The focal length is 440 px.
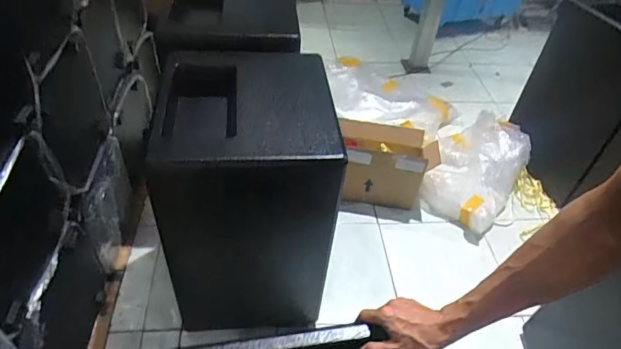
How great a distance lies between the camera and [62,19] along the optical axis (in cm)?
101.9

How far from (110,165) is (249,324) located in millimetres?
634

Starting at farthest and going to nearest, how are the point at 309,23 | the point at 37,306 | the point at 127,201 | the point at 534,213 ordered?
the point at 309,23 → the point at 534,213 → the point at 127,201 → the point at 37,306

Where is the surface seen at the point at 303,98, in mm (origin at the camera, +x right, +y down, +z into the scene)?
(-16, -177, 1020)

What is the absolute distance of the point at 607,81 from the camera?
1600 mm

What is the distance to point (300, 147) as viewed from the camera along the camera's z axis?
86.3 centimetres

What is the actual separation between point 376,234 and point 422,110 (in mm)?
782

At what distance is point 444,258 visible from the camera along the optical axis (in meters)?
1.62

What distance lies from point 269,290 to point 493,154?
1108 millimetres

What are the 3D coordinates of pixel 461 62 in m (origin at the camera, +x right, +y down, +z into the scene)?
(0.928, -0.685, 2.675)

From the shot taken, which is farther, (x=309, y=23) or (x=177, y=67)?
(x=309, y=23)

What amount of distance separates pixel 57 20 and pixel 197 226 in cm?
57.2

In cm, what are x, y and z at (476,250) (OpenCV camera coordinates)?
(61.5, 28.3, 162.1)

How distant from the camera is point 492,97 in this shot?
2343 mm

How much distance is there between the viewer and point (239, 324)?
1236mm

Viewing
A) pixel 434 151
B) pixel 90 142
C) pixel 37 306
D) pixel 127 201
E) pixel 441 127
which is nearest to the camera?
pixel 37 306

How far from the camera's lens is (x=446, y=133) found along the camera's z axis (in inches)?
82.99

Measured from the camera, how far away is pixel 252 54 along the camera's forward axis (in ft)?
3.57

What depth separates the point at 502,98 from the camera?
2.38m

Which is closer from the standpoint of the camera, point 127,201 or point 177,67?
point 177,67

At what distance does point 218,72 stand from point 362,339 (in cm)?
75.5

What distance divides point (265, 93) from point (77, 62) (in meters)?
0.50

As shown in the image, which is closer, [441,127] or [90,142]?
[90,142]
